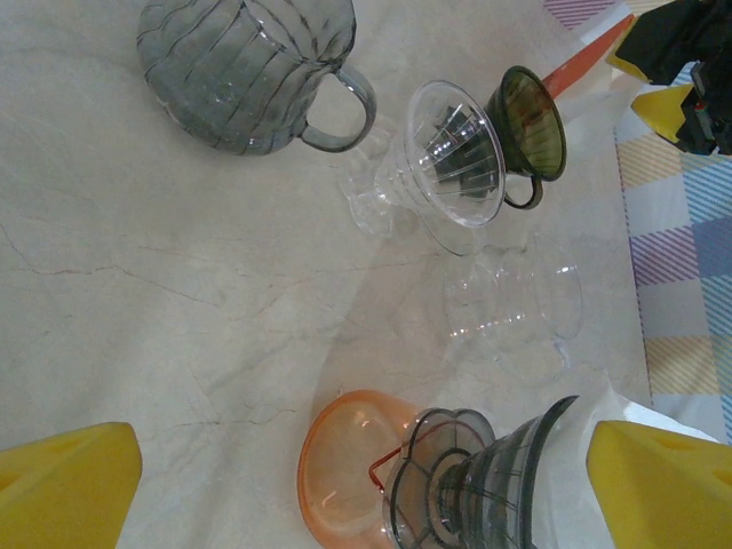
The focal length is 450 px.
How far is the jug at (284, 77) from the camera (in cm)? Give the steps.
Physical size ≈ 12.1 cm
Edge pixels: (145, 77), (364, 77)
Size in pixels = 364 - 145 = 219 px
Depth = focal length × physical size / size in pixels = 450 × 12.1 / 219 = 24.9 cm
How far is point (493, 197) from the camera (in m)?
0.335
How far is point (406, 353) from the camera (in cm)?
36.1
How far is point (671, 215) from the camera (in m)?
0.731
